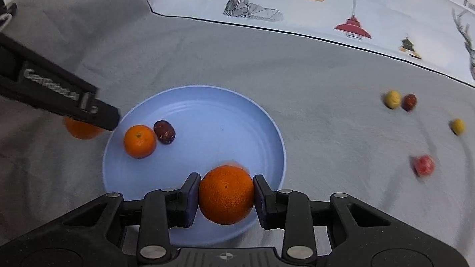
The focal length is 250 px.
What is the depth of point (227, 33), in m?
0.447
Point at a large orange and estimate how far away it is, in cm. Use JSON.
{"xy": [225, 194], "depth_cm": 12.1}
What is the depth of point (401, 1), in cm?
41.5
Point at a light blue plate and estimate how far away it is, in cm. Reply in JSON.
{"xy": [215, 113], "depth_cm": 31.5}
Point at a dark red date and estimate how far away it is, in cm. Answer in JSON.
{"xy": [164, 132], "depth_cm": 28.2}
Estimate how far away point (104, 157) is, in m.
0.251
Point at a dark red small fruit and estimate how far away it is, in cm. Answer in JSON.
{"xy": [409, 102], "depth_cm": 31.6}
